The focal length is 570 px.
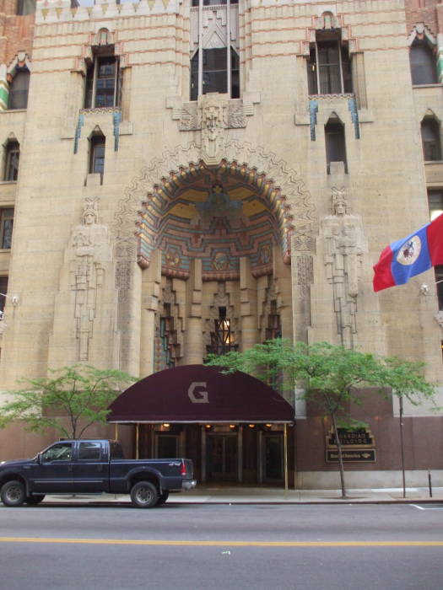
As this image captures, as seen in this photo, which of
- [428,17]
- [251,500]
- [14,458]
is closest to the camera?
[251,500]

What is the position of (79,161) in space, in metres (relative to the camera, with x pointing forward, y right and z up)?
(28.61, -7.07, 6.67)

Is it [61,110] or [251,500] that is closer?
[251,500]

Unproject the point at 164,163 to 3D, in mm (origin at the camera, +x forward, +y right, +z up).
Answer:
(27844, -2786, 6413)

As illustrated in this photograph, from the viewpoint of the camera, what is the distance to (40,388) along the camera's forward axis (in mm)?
24547

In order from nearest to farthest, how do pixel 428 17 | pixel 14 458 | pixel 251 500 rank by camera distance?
pixel 251 500, pixel 14 458, pixel 428 17

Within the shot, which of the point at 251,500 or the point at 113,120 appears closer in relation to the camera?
the point at 251,500

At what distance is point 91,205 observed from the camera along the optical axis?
27.5 meters

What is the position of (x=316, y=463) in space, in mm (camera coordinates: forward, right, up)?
(23578, 3886, -6923)

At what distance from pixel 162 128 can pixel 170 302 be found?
346 inches

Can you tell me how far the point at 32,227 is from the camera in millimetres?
27953

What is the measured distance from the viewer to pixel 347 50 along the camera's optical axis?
30.1m

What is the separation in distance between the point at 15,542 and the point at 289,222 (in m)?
19.7

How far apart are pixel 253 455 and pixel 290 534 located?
1756 centimetres

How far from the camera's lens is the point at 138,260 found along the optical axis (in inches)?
1069

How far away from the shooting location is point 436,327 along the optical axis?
80.5 ft

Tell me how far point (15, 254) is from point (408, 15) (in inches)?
926

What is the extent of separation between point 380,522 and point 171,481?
574 cm

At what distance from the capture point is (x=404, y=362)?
22.6m

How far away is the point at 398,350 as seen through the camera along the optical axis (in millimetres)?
24500

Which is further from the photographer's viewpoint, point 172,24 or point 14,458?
point 172,24

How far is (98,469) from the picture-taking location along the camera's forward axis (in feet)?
52.1

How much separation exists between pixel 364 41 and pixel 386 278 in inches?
528
